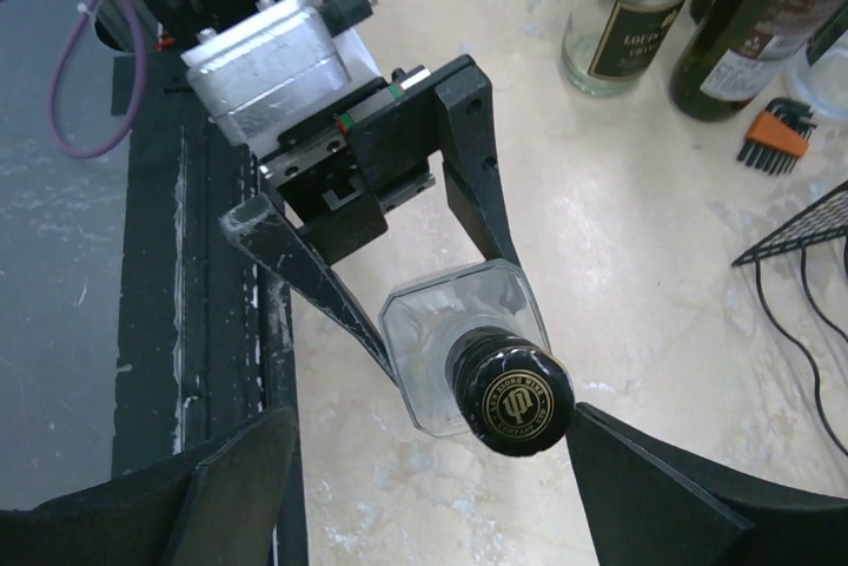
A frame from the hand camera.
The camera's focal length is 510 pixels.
If the gripper always grabs whichever remaining object is closest to the camera, would it grab the gold-and-dark label at pixel <517, 395> earlier than the white label at pixel <739, 77>?

Yes

Suppose the white label at pixel <739, 77> got nudged directly away from the gold-and-dark label at pixel <517, 395>. Would it move to the left or right in the image?

Right

If I put my fingers on the right side of the gold-and-dark label at pixel <517, 395>, from the camera's view, are they between the gold-and-dark label at pixel <517, 395> and the white label at pixel <739, 77>?

Yes

Comparing closeness to the camera, which of these claims is a mistake: the gold-and-dark label at pixel <517, 395> is nearer or the bottle at pixel <617, 28> is nearer?

The bottle is nearer

